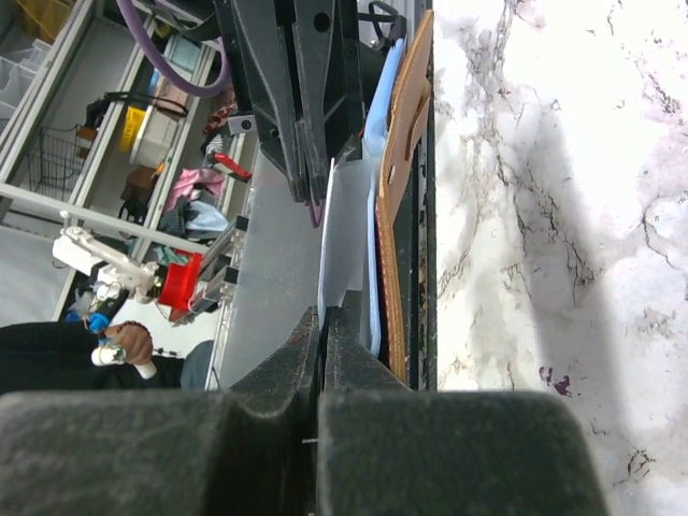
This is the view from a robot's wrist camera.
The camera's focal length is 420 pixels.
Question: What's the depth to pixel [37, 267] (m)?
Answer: 2.230 metres

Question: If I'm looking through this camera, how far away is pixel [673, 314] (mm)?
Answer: 185 millimetres

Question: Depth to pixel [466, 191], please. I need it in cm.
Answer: 32.8 centimetres

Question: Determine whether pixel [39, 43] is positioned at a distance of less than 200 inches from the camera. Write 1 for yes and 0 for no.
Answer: 1

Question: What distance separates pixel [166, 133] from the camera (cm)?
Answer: 216.8 centimetres

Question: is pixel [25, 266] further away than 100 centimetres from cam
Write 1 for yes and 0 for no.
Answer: 1

